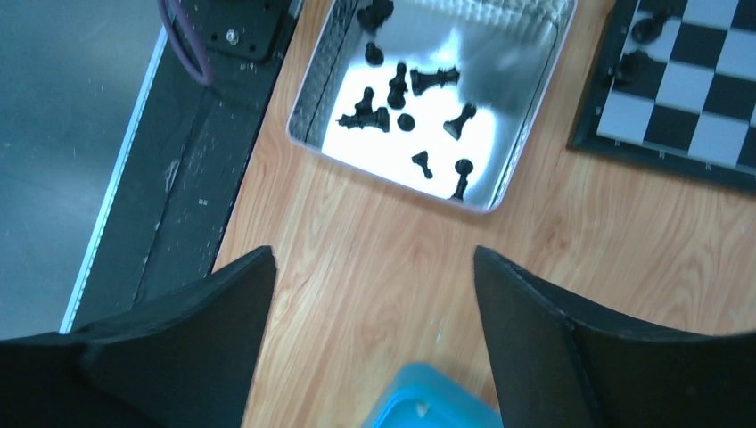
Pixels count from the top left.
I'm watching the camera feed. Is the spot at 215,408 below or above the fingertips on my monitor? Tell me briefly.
The spot at 215,408 appears below the fingertips in the photo.
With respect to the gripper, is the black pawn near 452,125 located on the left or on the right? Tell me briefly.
Going by the photo, right.
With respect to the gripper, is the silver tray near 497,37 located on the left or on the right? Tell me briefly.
Going by the photo, right.
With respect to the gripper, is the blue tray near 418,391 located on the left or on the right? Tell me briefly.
Going by the photo, right.
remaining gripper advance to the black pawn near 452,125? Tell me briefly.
176 mm in the pointing direction.
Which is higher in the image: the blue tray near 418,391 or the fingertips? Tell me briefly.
The fingertips are higher in the image.
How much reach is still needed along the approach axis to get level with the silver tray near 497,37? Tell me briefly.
Roughly 232 mm.
